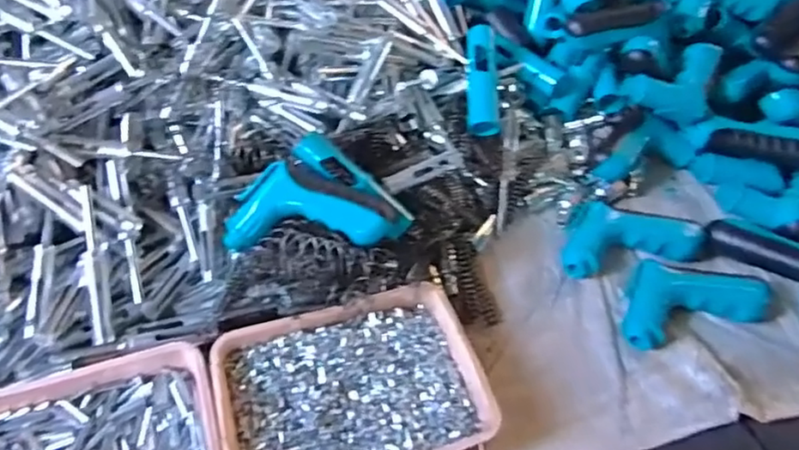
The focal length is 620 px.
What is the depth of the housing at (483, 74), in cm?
63.7
